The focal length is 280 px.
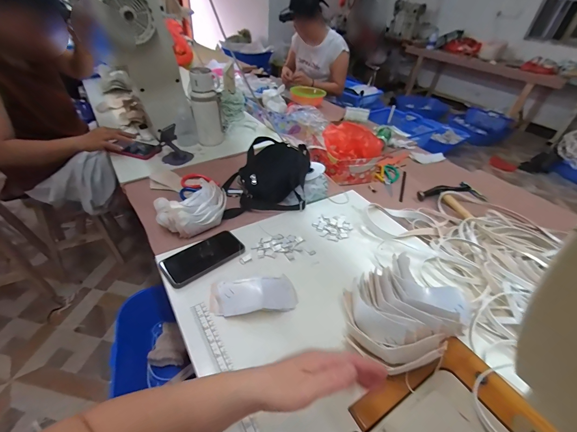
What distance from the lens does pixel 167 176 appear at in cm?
77.5

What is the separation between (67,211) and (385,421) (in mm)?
1566

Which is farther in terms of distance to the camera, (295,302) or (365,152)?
(365,152)

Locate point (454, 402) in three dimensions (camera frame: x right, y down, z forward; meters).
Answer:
(0.219, 0.247, 0.370)

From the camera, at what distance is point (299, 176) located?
794 millimetres

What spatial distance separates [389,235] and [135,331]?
1009 millimetres

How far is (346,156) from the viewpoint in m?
0.928

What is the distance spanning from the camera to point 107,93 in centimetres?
126.9

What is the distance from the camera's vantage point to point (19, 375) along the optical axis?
1.010m

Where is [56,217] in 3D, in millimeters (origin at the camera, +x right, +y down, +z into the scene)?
(-1123, 7, 1357)

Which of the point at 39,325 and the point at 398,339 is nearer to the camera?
the point at 398,339

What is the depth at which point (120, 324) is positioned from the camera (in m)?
1.050

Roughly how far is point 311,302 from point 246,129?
0.734 metres

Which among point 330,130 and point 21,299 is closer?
point 330,130

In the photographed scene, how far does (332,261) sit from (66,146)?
0.861 meters

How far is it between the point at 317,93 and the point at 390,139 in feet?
1.793

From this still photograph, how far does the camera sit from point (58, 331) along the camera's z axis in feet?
3.639

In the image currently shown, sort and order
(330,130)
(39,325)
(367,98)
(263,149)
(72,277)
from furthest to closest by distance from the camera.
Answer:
(367,98) > (72,277) > (39,325) > (330,130) > (263,149)

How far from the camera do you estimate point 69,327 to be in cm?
113.3

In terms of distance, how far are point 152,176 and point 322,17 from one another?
1385 millimetres

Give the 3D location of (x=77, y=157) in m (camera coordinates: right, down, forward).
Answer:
(-0.739, -0.203, 0.979)

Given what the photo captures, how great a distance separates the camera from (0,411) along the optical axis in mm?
977

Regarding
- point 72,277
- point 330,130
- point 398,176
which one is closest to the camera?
point 330,130
